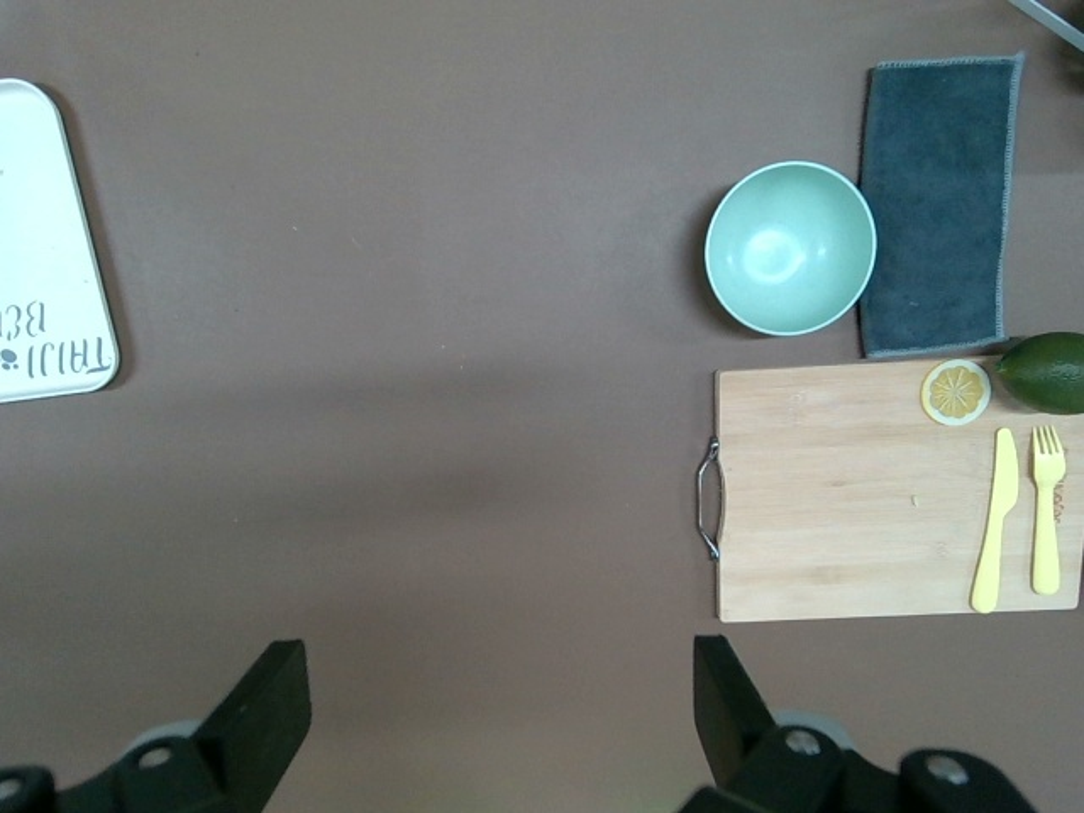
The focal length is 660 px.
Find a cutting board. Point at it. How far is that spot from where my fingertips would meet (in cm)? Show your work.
Where the fingertips would meet: at (503, 647), depth ≈ 16.4 cm
Cutting board: at (847, 490), depth ≈ 58.3 cm
Ahead = object depth - fingertip depth = 58.3 - 16.4 = 41.9 cm
Right of the fingertips ≈ 28.0 cm
Down from the fingertips ≈ 1.3 cm
Straight-line distance = sqrt(ahead^2 + right^2 + down^2) = sqrt(41.9^2 + 28.0^2 + 1.3^2) = 50.4 cm
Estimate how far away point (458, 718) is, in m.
0.64
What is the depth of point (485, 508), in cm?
60.4
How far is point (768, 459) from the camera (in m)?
0.58
